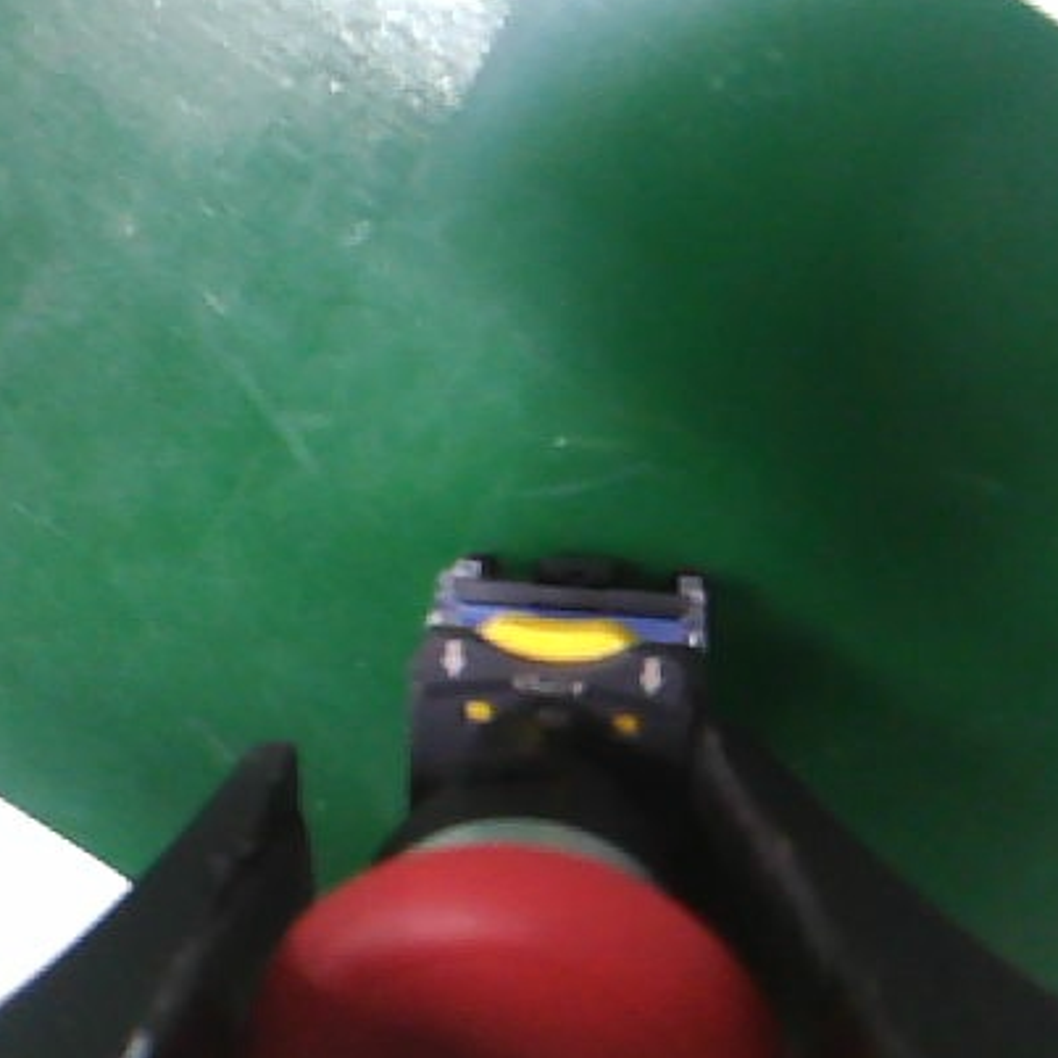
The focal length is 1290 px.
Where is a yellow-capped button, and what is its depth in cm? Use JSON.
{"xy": [559, 640], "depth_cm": 11.2}
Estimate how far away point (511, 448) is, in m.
0.15
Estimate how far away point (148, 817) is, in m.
0.17
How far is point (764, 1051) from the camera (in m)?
0.09
